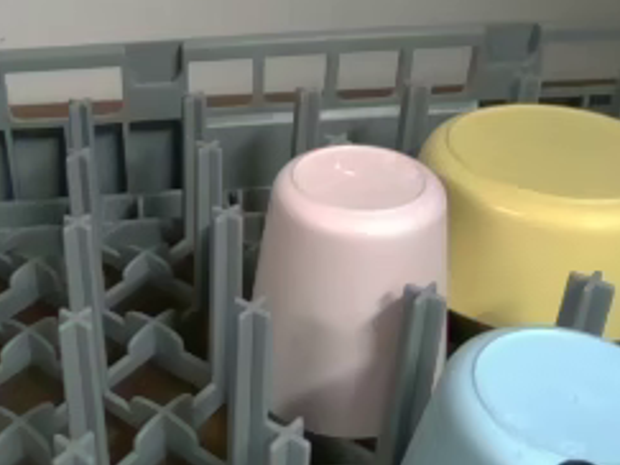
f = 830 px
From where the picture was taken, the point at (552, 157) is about 13.4in away.
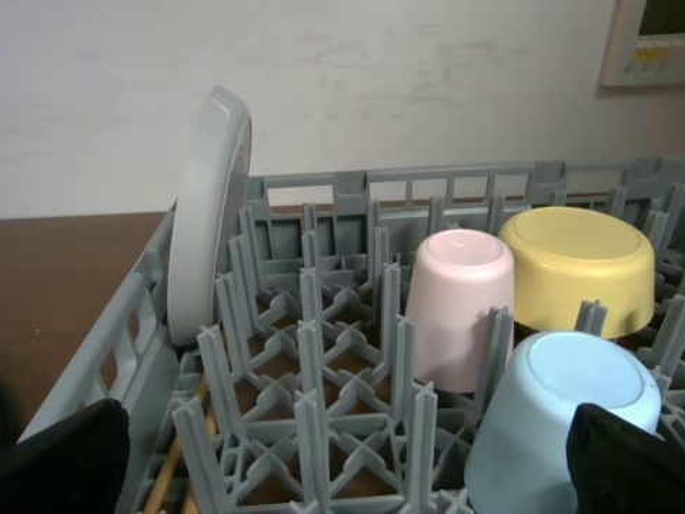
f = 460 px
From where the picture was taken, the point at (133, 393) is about 10.2in away.
